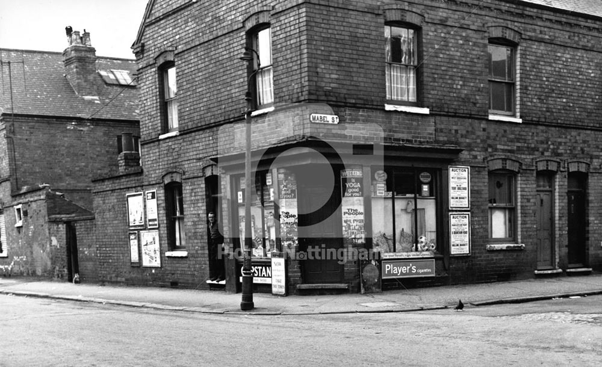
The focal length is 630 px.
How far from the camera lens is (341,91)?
48.3 feet

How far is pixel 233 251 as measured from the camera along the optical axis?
1662 cm

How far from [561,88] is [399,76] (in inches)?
220

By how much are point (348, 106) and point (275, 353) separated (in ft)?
25.6

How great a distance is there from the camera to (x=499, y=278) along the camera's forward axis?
55.6ft

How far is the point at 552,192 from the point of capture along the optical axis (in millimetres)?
18078

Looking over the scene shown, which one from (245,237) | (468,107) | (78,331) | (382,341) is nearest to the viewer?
(382,341)

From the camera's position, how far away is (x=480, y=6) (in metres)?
16.6

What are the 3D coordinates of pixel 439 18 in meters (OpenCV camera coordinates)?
(3.53, -4.20, 16.05)

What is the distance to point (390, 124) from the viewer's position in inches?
605

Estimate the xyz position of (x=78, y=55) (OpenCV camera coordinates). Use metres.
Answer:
(-10.49, -6.03, 29.75)

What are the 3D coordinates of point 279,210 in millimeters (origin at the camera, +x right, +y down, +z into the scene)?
(-530, 647, 15234)

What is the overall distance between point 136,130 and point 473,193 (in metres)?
17.8

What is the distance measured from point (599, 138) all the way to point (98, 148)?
66.9ft

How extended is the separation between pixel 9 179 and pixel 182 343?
69.0 feet

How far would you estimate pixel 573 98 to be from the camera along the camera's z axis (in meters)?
18.4

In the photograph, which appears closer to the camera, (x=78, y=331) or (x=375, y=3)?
(x=78, y=331)

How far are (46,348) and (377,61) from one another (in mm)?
9900

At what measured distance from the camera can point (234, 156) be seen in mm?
16078

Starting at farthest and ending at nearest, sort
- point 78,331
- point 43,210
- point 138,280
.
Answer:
point 43,210
point 138,280
point 78,331

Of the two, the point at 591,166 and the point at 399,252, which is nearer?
the point at 399,252

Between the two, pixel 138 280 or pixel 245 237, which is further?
pixel 138 280

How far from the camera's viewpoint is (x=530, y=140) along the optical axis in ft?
57.7
